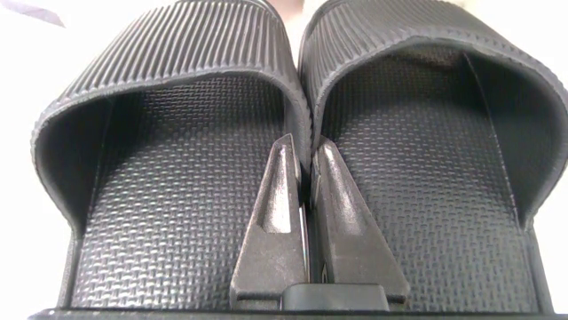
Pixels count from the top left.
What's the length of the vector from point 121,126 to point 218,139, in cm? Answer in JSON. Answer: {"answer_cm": 4.8}
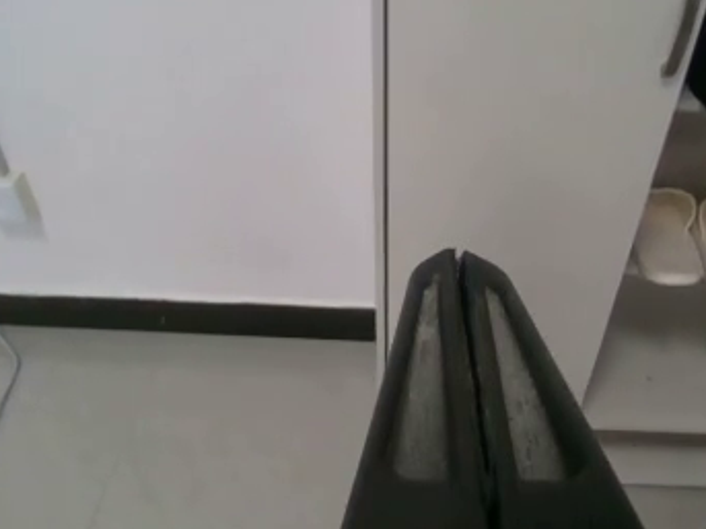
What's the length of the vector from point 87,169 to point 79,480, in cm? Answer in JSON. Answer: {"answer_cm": 48.6}
